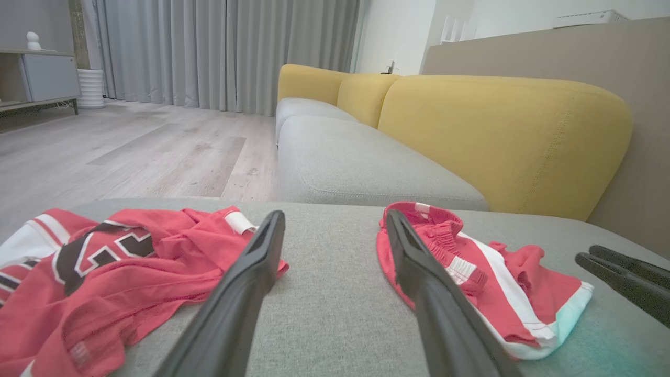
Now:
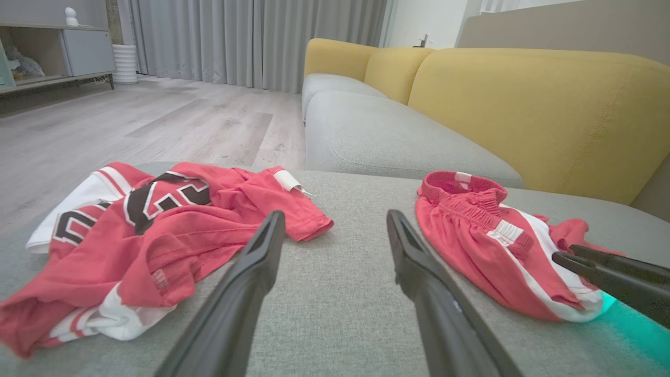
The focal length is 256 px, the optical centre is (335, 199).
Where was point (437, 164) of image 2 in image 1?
[404, 188]
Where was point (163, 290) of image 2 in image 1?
[84, 365]
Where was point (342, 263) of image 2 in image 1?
[295, 312]
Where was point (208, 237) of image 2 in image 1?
[147, 294]
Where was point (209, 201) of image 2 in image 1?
[152, 250]
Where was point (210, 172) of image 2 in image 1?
[154, 217]
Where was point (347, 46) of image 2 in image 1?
[319, 72]
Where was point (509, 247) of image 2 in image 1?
[462, 284]
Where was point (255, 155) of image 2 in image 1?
[226, 180]
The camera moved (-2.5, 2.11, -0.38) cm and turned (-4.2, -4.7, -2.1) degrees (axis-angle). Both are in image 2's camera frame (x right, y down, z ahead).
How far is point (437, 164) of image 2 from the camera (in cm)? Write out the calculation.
Match in image 1: (404, 188)
Lens distortion: small
Corrected for the turn = (404, 188) rotated by (4.2, 4.7, 2.1) degrees = (428, 172)
Disparity in x = 428 - 437 = -9 px, too small to triangulate
Depth by eye ~ 63.5 cm
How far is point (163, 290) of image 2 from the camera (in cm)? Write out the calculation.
Match in image 1: (84, 365)
Lens distortion: too large to triangulate
Depth by eye ~ 14.8 cm
